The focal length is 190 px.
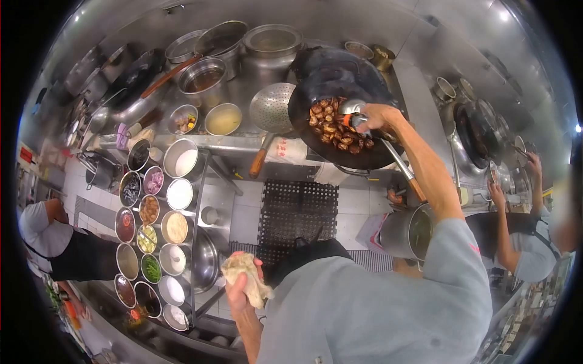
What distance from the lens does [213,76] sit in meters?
0.705

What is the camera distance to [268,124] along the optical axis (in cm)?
77.3

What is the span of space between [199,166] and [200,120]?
10.96 inches

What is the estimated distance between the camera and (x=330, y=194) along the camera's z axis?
1.505 m

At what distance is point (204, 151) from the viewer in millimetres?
705

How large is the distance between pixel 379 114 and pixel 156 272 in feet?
3.079

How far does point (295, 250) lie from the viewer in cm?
133.2

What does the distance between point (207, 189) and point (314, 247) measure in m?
0.941

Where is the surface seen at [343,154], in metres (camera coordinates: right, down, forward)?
(0.154, -0.087, 0.657)

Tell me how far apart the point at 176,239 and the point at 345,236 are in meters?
1.198

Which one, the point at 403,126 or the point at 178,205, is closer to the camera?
the point at 403,126

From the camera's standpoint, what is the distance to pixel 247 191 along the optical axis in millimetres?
1426

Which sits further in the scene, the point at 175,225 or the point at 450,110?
the point at 450,110

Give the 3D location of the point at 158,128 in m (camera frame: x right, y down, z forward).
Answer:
(-0.763, -0.269, 0.760)

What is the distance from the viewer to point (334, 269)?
416 millimetres

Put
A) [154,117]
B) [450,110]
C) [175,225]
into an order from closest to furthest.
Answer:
1. [175,225]
2. [154,117]
3. [450,110]

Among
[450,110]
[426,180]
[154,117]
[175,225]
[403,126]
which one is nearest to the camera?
[426,180]

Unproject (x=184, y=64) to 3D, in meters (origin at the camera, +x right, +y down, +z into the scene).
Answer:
(-0.530, -0.522, 0.611)

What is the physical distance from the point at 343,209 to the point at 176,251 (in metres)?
1.230

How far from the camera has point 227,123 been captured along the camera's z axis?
0.755m

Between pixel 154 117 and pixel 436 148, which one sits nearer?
pixel 154 117

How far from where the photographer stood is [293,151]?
0.733m

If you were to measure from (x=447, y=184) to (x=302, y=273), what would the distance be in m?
0.398
